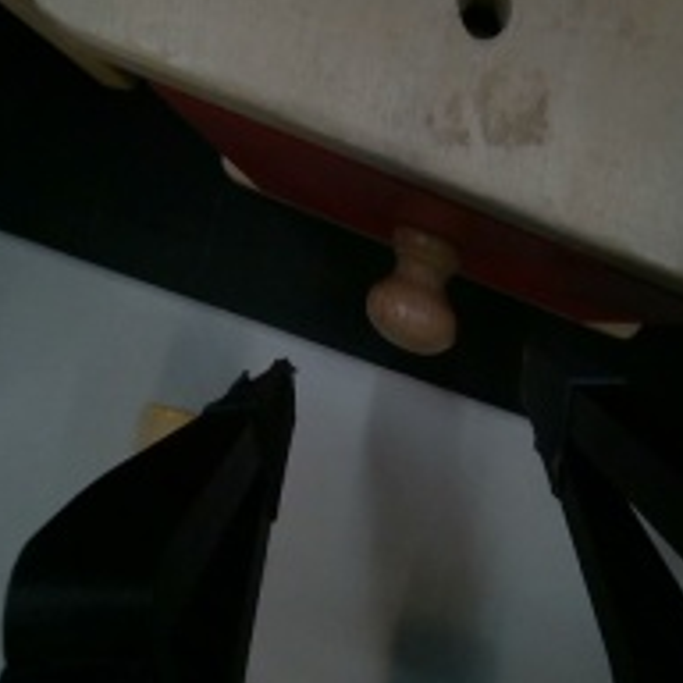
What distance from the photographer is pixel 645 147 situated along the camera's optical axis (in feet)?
0.31

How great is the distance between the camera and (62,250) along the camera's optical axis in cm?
21.5

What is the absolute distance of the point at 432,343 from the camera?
0.503 feet

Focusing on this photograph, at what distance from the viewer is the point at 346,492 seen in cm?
20.2

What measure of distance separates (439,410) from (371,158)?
113 mm

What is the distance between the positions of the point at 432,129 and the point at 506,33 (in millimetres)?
19

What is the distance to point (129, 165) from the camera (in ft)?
0.71

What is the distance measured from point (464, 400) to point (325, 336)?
54 mm

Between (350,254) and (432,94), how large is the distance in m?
0.11

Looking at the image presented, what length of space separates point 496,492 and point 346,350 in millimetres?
66

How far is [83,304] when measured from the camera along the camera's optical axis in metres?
0.21

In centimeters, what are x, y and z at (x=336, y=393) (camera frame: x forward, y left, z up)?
(20.4, 0.2, -1.4)

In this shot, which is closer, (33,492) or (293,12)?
(293,12)

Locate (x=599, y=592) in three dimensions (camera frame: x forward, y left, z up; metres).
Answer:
(0.108, -0.051, -0.037)

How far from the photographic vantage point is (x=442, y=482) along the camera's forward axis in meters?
0.20

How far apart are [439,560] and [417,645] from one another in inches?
0.96

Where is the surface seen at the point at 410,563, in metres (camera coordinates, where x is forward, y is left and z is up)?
(0.202, -0.025, -0.060)

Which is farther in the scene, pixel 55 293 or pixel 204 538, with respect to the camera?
pixel 55 293

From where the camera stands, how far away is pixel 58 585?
0.07 meters

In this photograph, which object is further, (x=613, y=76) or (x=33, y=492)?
(x=33, y=492)

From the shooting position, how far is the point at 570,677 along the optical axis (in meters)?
0.19
